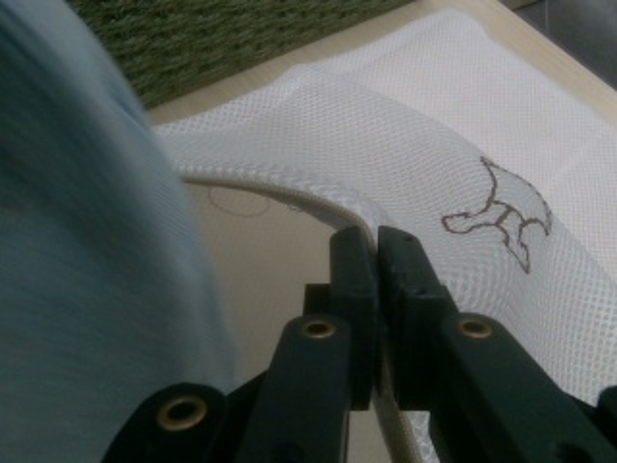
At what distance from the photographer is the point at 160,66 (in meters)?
0.284

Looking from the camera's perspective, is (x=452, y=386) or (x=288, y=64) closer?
(x=452, y=386)

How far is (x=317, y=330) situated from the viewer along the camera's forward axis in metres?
0.072

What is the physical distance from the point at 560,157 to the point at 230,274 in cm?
27.0

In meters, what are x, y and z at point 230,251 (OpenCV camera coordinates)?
(-0.045, 0.012, 0.249)

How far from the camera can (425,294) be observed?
75mm

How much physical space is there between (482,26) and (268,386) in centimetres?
44.0

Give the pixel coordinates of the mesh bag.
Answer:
(357, 126)

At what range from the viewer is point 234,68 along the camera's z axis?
32.0 centimetres

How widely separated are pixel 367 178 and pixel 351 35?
0.172m

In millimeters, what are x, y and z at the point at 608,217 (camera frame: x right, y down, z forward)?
(223, -11, 298)

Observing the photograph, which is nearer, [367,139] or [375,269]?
[375,269]

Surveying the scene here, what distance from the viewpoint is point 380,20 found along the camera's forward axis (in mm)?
379

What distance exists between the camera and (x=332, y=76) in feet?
1.006

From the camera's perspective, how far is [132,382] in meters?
0.200

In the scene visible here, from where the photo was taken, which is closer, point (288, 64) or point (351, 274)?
point (351, 274)

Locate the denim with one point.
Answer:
(41,253)

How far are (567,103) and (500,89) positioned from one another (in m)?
0.062

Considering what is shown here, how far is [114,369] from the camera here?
0.650 ft
